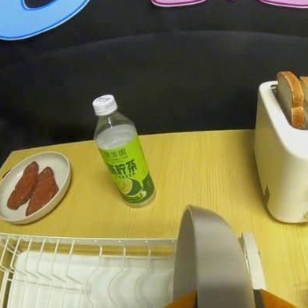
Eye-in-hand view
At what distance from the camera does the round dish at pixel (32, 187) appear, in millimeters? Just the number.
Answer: 485
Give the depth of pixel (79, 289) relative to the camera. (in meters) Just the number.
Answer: 0.302
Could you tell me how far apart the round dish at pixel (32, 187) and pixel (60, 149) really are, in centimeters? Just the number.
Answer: 15.7
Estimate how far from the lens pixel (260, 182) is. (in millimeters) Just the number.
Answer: 395
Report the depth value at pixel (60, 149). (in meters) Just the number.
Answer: 0.615
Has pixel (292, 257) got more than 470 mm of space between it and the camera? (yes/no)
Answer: no
